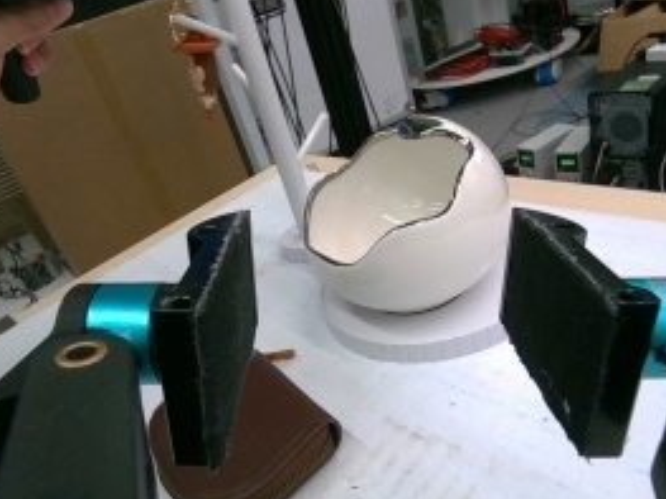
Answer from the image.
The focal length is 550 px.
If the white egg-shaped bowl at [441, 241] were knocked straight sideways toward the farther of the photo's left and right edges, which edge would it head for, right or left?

Left

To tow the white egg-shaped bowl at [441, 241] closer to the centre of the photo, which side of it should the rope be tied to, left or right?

Left

